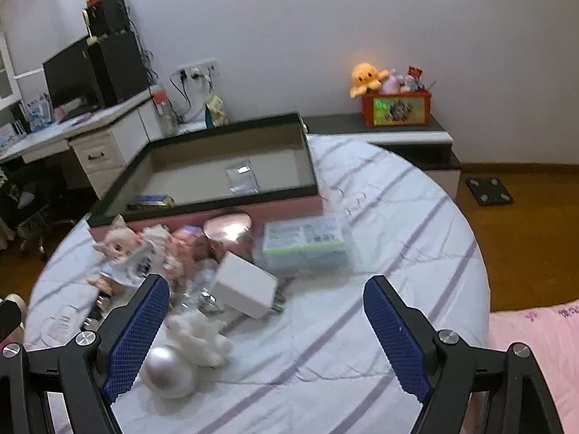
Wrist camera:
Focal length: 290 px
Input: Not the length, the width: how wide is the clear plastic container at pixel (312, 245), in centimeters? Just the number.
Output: 5.3
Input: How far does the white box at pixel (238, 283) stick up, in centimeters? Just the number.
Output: 3.9
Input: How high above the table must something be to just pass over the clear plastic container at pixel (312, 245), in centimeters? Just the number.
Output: 3.0
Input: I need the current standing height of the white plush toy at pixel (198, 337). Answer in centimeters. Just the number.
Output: 4.3
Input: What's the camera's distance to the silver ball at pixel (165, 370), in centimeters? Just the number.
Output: 16.5
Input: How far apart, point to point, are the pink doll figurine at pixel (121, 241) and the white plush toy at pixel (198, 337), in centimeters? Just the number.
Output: 15.5
